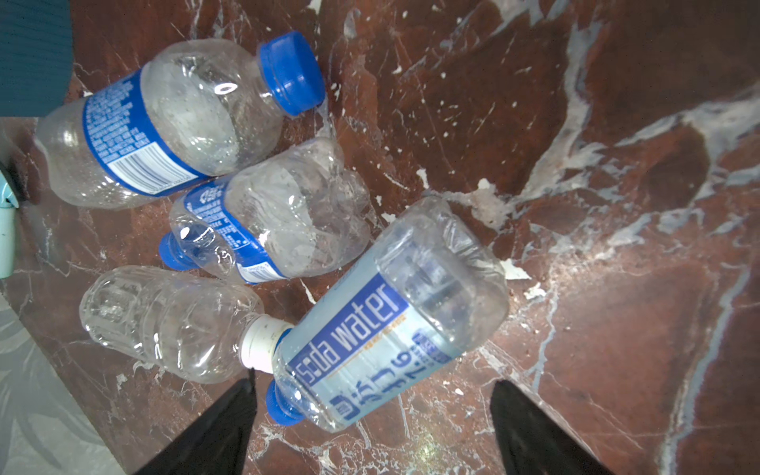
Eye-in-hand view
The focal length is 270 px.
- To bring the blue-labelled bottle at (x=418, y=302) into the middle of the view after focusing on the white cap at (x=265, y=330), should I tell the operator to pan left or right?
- right
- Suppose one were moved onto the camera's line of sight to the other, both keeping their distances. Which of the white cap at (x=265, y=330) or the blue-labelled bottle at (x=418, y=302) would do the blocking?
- the blue-labelled bottle
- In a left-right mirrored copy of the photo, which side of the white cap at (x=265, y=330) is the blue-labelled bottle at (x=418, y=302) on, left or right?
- left
